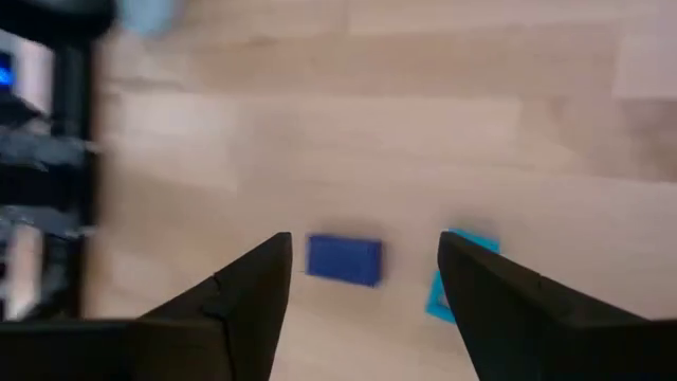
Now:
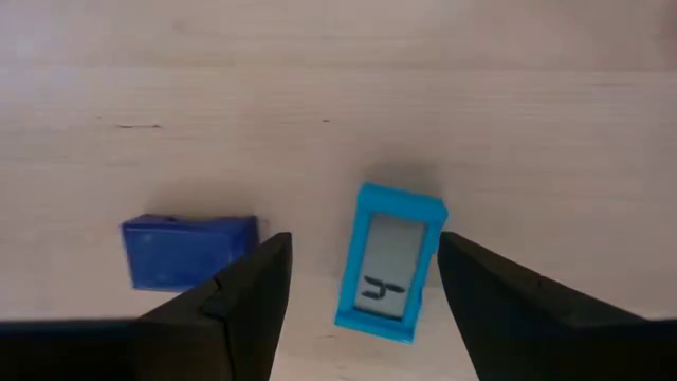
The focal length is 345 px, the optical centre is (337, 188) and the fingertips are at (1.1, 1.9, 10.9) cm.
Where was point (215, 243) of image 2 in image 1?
[358, 252]
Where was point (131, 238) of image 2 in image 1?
[312, 244]
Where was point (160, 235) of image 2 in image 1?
[326, 245]
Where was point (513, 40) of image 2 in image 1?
[545, 154]
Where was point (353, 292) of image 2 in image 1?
[437, 293]
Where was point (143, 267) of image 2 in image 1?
[315, 262]
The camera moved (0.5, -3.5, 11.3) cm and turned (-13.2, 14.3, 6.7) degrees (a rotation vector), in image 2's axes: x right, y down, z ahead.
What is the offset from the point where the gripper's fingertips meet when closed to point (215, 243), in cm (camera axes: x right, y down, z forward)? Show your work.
Same point in image 1: (358, 252)
Lens distortion: small
Corrected for the turn = (358, 252) rotated by (13.2, -14.3, -6.7) degrees = (274, 174)
Parallax in y = 174 - 243 = -69 px
Pixels from centre = 174 - 188 = -14 px
Depth = (focal length * move down - pixels from centre * move ahead) / parallax = (345 * (-3.5) - (-14) * 11.3) / (-69) = (-1207.5 - (-158.2)) / (-69) = -1049.3 / (-69) = 15.2 cm
Right of the camera = (x - centre x) * depth / focal length = (215 - 337) * 15.2 / 345 = -5.4 cm
Down from the camera = (y - centre y) * depth / focal length = (243 - 188) * 15.2 / 345 = 2.4 cm
Offset = (right, down, depth) - fingertips = (-5.4, 2.4, 15.2) - (1.1, 1.9, 10.9) = (-6.5, 0.5, 4.3) cm
If I closed now, would that point be between the fingertips? no
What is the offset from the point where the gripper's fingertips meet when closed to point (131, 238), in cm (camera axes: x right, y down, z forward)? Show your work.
Same point in image 1: (312, 244)
Lens distortion: small
Corrected for the turn = (312, 244) rotated by (13.2, -14.3, -6.7) degrees = (225, 172)
Parallax in x = 225 - 131 = 94 px
Pixels from centre = 225 - 337 = -112 px
Depth = (focal length * move right - pixels from centre * move ahead) / parallax = (345 * 0.5 - (-112) * 11.3) / 94 = (172.5 - (-1265.6)) / 94 = 1438.1 / 94 = 15.3 cm
Right of the camera = (x - centre x) * depth / focal length = (131 - 337) * 15.3 / 345 = -9.1 cm
Down from the camera = (y - centre y) * depth / focal length = (238 - 188) * 15.3 / 345 = 2.2 cm
Offset = (right, down, depth) - fingertips = (-9.1, 2.2, 15.3) - (1.1, 1.9, 10.9) = (-10.2, 0.3, 4.4) cm
If I closed now, would that point be between the fingertips? no
